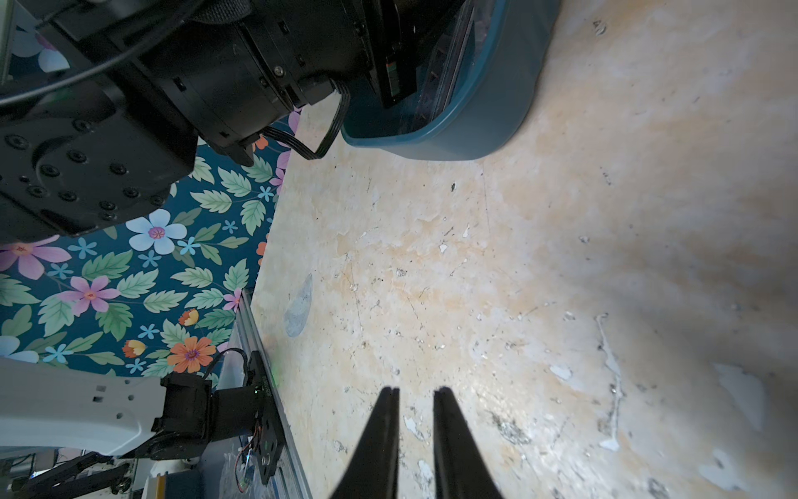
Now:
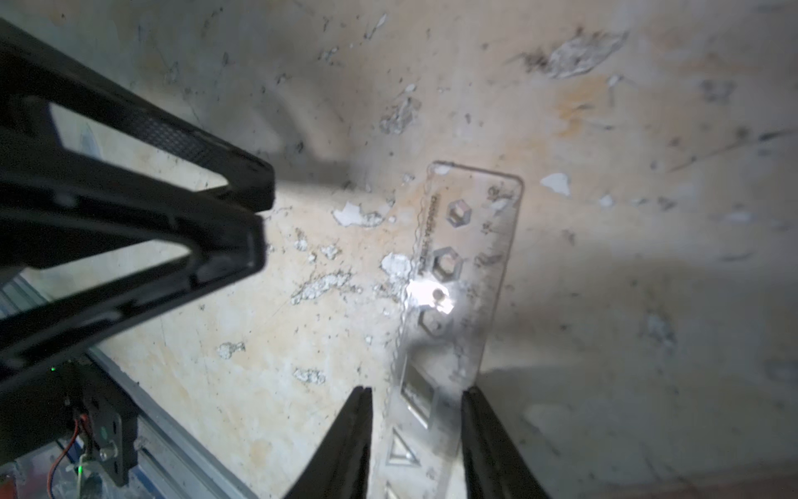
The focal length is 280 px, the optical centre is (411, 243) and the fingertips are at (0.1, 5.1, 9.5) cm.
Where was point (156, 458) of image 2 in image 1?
[285, 479]
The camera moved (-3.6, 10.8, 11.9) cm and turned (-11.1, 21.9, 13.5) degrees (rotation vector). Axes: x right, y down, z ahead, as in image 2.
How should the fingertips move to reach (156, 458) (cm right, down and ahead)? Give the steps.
Match in image 1: (285, 479)
Lens distortion: small, but non-square pixels can throw off triangulation
Estimated depth ≈ 21.3 cm
Right of the camera ≈ -19.5 cm
Down from the camera ≈ 15.3 cm
Offset = (right, down, depth) - fingertips = (-19.5, 15.3, 21.3) - (0.1, 5.1, 9.5) = (-19.6, 10.2, 11.8) cm
If I closed now, would that point be between the fingertips? no
